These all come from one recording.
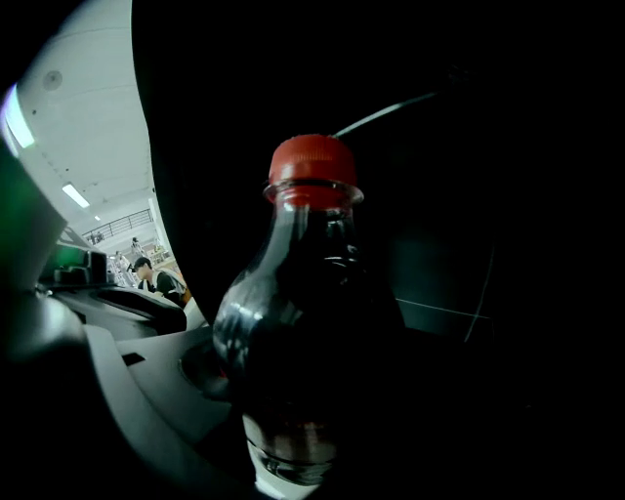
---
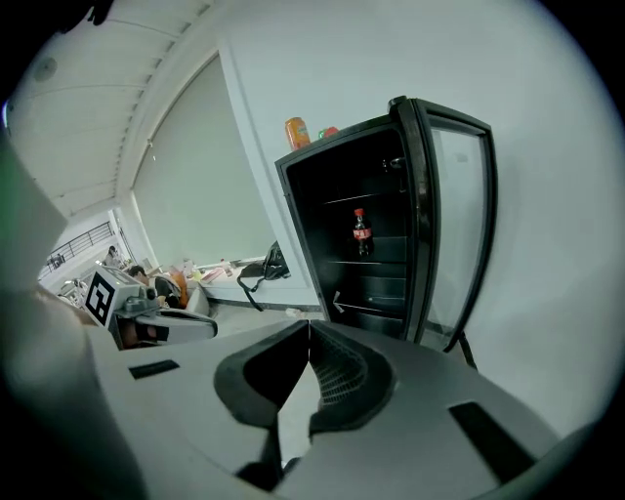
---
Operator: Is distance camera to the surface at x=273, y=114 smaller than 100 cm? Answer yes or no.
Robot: Yes
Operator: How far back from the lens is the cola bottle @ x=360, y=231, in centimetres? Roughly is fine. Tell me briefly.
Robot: Around 48 cm.
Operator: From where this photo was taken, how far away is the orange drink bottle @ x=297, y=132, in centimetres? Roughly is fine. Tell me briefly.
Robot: 38 cm from the camera.
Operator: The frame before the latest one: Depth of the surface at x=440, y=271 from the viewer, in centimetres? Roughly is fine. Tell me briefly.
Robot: It's roughly 19 cm from the lens.
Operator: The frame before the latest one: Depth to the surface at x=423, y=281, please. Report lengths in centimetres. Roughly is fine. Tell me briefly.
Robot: It's 21 cm away.
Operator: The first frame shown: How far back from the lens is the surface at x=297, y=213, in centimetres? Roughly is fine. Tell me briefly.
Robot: Close to 9 cm.
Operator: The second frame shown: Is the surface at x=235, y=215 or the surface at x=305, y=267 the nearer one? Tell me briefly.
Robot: That would be the surface at x=305, y=267.
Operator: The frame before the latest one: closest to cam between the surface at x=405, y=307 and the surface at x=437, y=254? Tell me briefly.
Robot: That's the surface at x=437, y=254.
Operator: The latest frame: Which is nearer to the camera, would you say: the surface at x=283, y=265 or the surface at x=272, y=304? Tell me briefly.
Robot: I'd say the surface at x=283, y=265.
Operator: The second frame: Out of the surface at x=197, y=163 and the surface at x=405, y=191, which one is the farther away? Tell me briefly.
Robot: The surface at x=197, y=163, by depth.
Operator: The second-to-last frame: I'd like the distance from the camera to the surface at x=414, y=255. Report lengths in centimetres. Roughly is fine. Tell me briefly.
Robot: About 21 cm.
